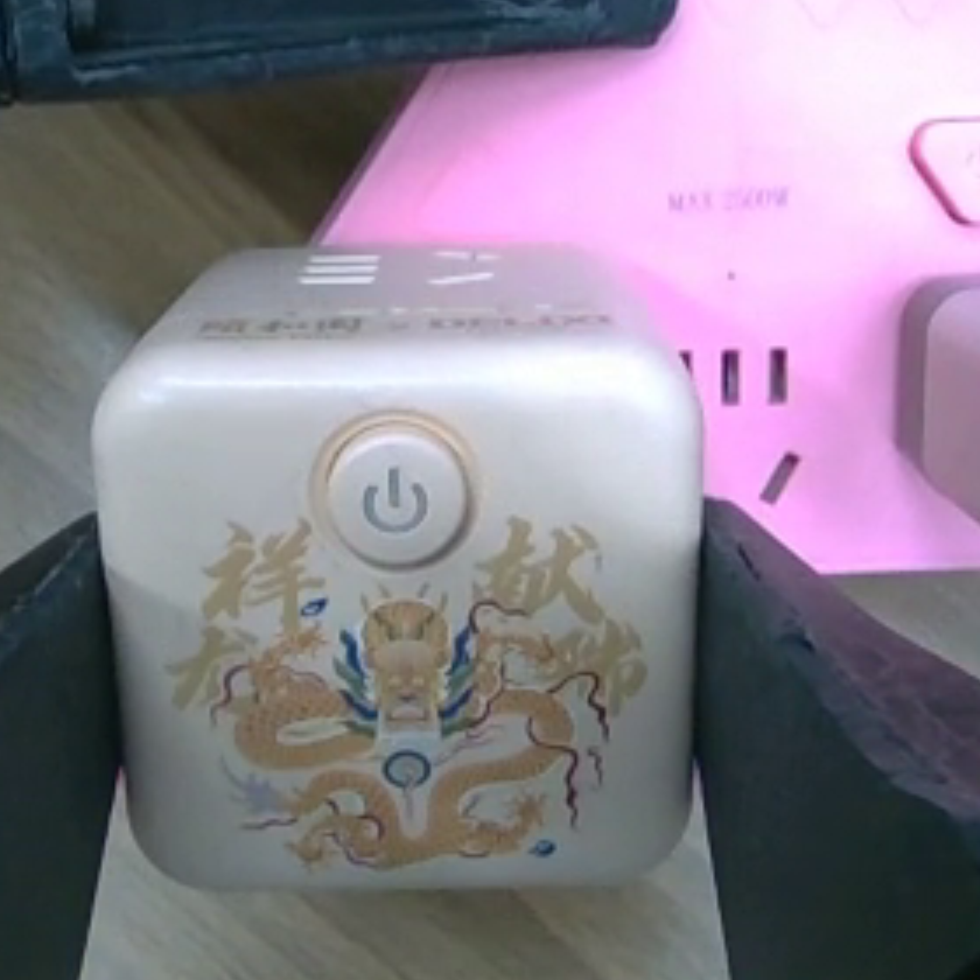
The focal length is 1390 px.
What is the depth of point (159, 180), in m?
0.211
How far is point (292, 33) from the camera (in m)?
0.134
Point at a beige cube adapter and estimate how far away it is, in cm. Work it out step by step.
Position in the image: (400, 474)
Opposite edges: (106, 567), (698, 567)
Size in the image = 698 - 106 = 592 px
Real size ≈ 5.4 cm
Distance = focal length * real size / size in the image = 1390 * 5.4 / 592 = 12.7 cm
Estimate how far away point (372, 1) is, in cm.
13.7
